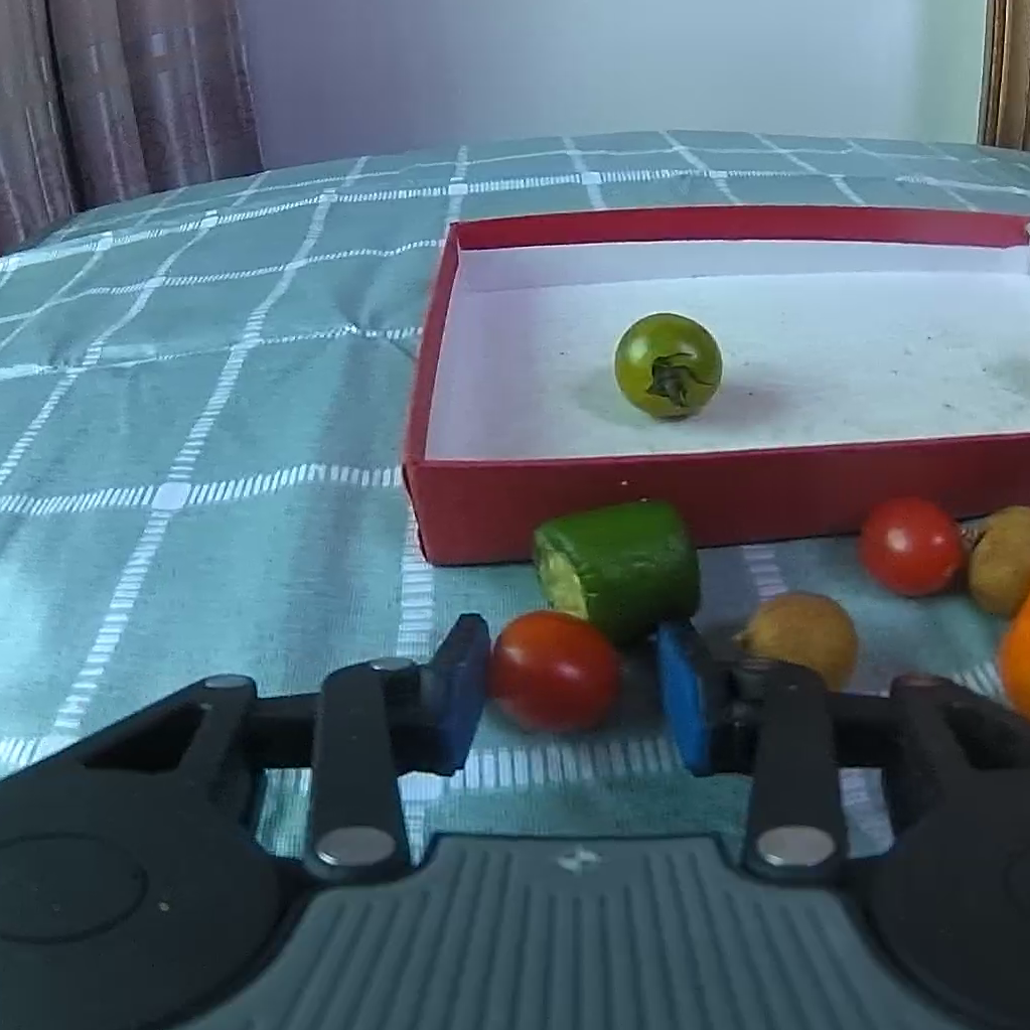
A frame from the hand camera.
Which of the red tomato at column 556, row 673 or the green tomato at column 668, row 358 survives longer if the picture is cropped upward from its bottom?
the green tomato

What sign is the red box at column 886, row 340's horizontal offset from centre if rightward counts as positive, negative or positive?
positive

